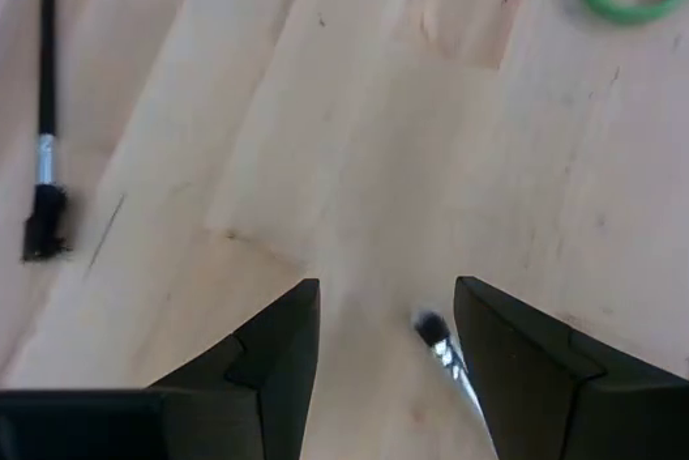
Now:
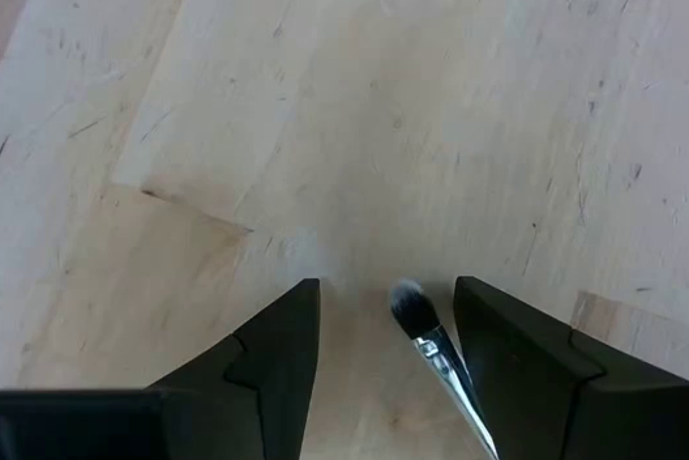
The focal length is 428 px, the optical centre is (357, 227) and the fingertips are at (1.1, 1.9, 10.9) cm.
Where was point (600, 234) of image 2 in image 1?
[575, 270]
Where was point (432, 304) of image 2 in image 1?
[444, 319]
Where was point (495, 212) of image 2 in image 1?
[493, 255]
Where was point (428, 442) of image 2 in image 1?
[442, 439]
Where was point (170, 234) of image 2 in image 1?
[245, 267]
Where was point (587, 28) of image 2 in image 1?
[565, 113]
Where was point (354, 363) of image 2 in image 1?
[382, 373]
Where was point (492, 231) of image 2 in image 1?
[492, 269]
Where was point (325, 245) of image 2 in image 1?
[363, 276]
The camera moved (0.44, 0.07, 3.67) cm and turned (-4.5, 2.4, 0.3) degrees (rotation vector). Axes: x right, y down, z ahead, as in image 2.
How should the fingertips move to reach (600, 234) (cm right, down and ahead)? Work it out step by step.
Match in image 1: (575, 270)
Lens distortion: small
With the camera's turn undone = (575, 270) rotated by (4.5, -2.4, -0.3) degrees = (552, 235)
Disparity in x = 552 − 600 = -48 px
Pixels from centre = 552 − 357 = 195 px
Depth = (focal length × move right − pixels from centre × move ahead) ÷ disparity = (428 × 0.44 − 195 × 3.67) ÷ (-48) = (188.32 − 715.65) ÷ (-48) = -527.33 ÷ (-48) = 11.0 cm
Right of the camera = (x − centre x) × depth ÷ focal length = (600 − 357) × 11.0 ÷ 428 = 6.2 cm
Down from the camera = (y − centre y) × depth ÷ focal length = (234 − 227) × 11.0 ÷ 428 = 0.2 cm
From the fingertips = (right, down, depth) − fingertips = (6.2, 0.2, 11.0) − (1.1, 1.9, 10.9) = (5.1, -1.7, 0.1) cm
Would closing now pinch that exact spot? no
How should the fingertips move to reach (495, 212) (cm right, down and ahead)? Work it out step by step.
Match in image 1: (493, 255)
Lens distortion: small
With the camera's turn undone = (493, 255) rotated by (4.5, -2.4, -0.3) degrees = (473, 221)
Disparity in x = 473 − 495 = -22 px
Pixels from centre = 473 − 357 = 116 px
Depth = (focal length × move right − pixels from centre × move ahead) ÷ disparity = (428 × 0.44 − 116 × 3.67) ÷ (-22) = (188.32 − 425.72) ÷ (-22) = -237.4 ÷ (-22) = 10.8 cm
Right of the camera = (x − centre x) × depth ÷ focal length = (495 − 357) × 10.8 ÷ 428 = 3.5 cm
Down from the camera = (y − centre y) × depth ÷ focal length = (212 − 227) × 10.8 ÷ 428 = -0.4 cm
From the fingertips = (right, down, depth) − fingertips = (3.5, -0.4, 10.8) − (1.1, 1.9, 10.9) = (2.4, -2.3, -0.1) cm
Would closing now pinch that exact spot? no
